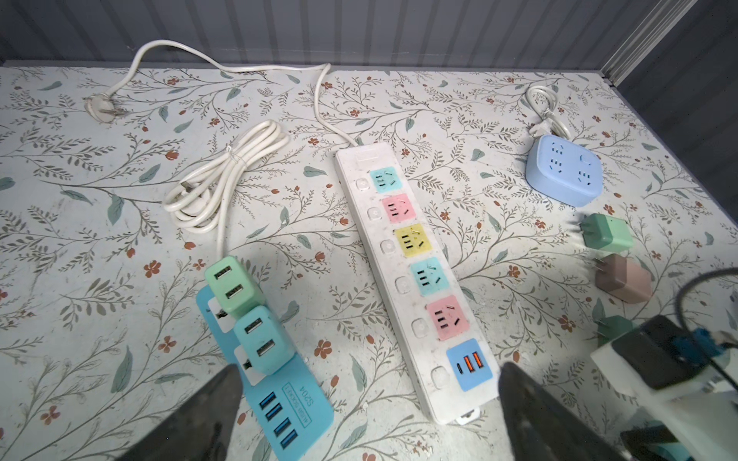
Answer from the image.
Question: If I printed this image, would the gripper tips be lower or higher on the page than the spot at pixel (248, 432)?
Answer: higher

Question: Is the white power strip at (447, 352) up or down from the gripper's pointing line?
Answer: down

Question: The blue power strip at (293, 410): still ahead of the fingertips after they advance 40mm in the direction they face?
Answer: yes

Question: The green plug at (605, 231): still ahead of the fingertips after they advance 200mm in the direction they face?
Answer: yes

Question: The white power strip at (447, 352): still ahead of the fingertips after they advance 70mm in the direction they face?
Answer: yes

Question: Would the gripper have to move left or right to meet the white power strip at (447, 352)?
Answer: right

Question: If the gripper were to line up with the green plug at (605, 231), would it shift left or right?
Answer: right

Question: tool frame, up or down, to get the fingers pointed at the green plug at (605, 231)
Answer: down

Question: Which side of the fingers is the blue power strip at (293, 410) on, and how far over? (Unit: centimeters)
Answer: 6.0 left

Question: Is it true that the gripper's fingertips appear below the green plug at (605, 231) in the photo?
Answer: yes

